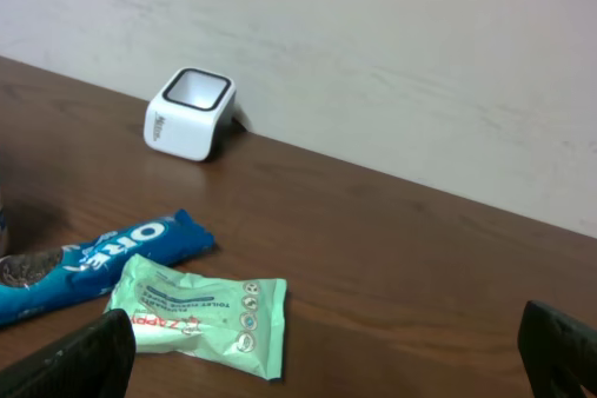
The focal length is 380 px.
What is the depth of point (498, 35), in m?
0.503
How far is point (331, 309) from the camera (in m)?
0.338
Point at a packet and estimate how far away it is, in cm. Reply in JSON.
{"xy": [210, 318], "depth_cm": 25.8}
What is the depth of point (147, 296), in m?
0.262
